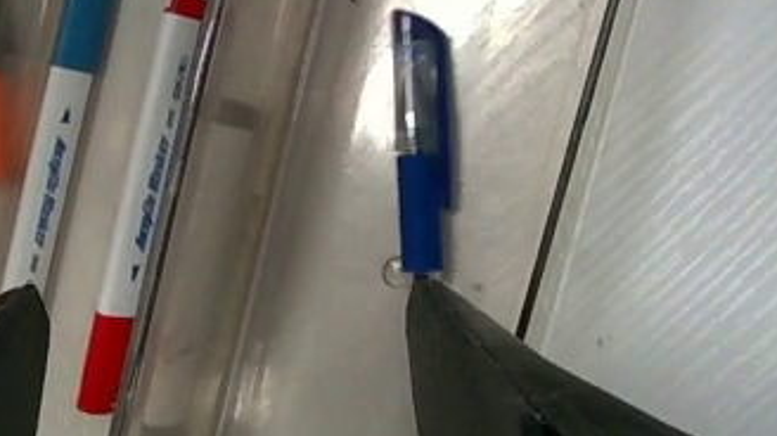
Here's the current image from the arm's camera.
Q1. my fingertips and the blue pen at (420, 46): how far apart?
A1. approx 11.2 cm

